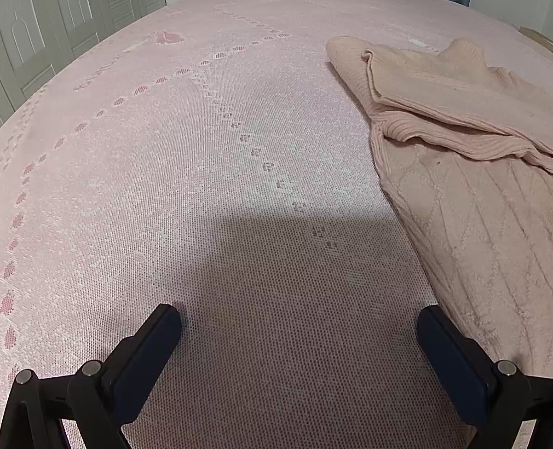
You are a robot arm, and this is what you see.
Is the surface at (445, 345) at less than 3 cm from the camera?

No

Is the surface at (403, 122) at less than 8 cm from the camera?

No

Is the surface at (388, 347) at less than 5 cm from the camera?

No

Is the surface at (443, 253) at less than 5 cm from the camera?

No

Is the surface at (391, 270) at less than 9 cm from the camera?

No

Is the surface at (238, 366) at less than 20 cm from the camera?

Yes

